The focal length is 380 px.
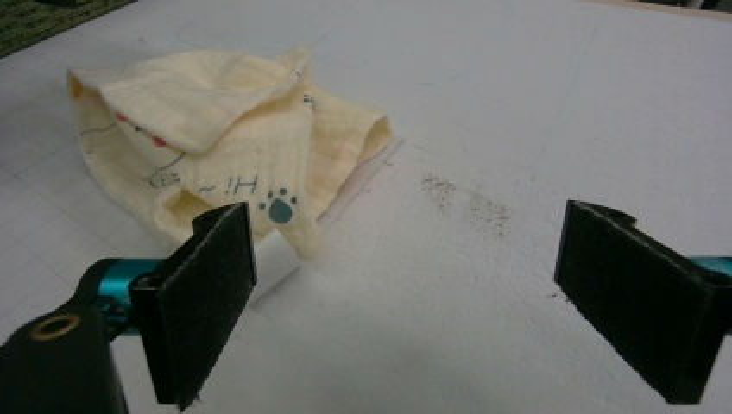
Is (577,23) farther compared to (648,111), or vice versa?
(577,23)

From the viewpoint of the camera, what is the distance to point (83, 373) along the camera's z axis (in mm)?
49

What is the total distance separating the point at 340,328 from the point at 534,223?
0.104 meters

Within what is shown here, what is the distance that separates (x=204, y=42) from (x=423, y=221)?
282mm

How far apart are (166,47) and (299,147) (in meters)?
0.254

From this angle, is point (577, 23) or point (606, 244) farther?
point (577, 23)

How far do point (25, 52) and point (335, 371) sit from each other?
1.405 feet

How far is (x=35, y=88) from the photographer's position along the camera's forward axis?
304 mm

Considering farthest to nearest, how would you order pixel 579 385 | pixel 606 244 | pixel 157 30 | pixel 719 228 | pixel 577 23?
1. pixel 157 30
2. pixel 577 23
3. pixel 719 228
4. pixel 579 385
5. pixel 606 244

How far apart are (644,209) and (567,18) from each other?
0.224 meters

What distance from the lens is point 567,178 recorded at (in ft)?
0.654

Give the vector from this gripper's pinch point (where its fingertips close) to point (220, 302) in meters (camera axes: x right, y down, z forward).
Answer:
(-0.041, 0.015, -0.030)

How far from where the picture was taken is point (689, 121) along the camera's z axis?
0.736 ft

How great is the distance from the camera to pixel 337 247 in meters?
0.179

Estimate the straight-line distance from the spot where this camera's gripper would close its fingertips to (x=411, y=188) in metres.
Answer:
0.092

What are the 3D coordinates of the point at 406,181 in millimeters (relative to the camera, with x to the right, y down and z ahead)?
(22, -13, 205)

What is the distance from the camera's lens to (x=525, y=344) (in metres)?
0.143

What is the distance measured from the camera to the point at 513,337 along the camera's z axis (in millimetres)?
145

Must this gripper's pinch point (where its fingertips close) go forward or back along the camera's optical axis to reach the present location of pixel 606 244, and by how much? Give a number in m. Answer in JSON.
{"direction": "back", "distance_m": 0.032}

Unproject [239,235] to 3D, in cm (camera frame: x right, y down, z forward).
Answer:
(-3.2, 0.7, 9.4)

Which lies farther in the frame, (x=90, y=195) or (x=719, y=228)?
(x=90, y=195)

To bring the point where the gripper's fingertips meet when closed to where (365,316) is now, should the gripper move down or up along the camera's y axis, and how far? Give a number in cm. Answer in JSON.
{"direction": "down", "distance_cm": 3.9}

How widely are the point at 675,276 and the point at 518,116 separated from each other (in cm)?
19.2

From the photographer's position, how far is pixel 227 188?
167 mm

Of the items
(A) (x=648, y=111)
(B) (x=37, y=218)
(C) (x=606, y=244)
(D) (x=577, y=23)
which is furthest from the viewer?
(D) (x=577, y=23)

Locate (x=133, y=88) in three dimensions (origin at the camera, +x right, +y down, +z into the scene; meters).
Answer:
(-0.118, -0.060, 0.190)

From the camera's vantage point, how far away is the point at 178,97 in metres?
0.188
